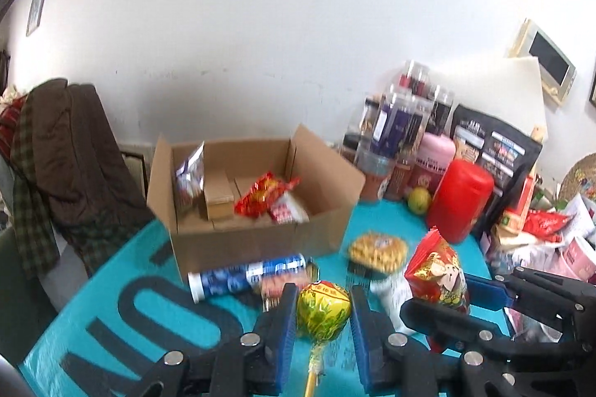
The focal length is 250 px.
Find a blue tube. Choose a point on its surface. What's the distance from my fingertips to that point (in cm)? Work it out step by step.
Where the fingertips would meet: at (320, 291), depth: about 13.1 cm
Blue tube: at (231, 280), depth: about 26.9 cm
Forward = object depth - fingertip depth = 26.9 - 13.1 = 13.8 cm
Right of the fingertips: about -10.1 cm
Down from the fingertips: about 2.7 cm
Total distance = sqrt(forward^2 + right^2 + down^2) = sqrt(13.8^2 + (-10.1)^2 + 2.7^2) = 17.3 cm
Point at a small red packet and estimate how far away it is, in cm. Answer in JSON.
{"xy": [267, 189], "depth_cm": 38.6}
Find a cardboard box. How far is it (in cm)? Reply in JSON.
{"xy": [330, 189], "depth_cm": 38.0}
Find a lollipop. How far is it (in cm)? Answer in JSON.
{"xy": [323, 304], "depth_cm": 10.1}
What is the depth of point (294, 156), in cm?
47.0
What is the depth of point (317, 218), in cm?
29.9
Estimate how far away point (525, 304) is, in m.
0.115
